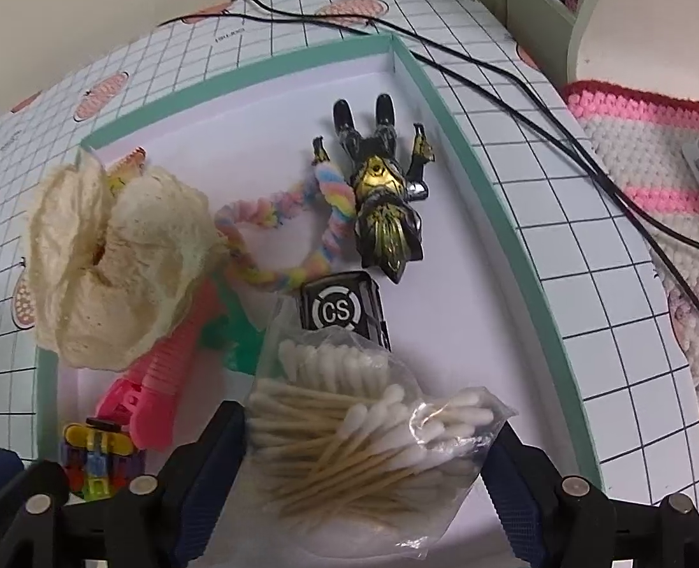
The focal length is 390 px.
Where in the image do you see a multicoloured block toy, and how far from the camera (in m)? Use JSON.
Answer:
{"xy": [97, 456], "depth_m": 0.122}

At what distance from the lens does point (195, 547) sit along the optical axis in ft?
0.217

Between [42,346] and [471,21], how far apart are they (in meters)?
0.373

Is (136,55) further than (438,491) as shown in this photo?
Yes

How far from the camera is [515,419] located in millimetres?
142

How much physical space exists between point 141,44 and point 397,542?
50.4 cm

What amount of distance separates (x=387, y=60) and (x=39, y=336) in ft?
0.840

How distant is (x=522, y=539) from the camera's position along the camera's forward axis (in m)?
0.068

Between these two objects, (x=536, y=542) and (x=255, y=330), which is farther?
(x=255, y=330)

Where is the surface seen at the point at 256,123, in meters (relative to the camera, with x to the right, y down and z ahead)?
(-0.060, -0.104, 0.234)

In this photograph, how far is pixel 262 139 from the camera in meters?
0.226

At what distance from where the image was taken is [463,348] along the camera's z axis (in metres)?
0.158

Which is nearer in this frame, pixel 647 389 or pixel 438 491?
pixel 438 491

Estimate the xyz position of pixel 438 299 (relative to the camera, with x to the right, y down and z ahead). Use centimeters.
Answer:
(3.9, 0.7, 16.8)

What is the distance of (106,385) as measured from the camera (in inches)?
6.75

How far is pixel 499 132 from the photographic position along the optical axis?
21.0 cm

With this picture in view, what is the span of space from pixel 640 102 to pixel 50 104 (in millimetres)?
604

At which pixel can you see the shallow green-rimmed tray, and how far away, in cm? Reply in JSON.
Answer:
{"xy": [495, 230], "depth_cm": 16.0}

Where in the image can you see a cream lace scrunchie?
[119,262]

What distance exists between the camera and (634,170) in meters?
0.196
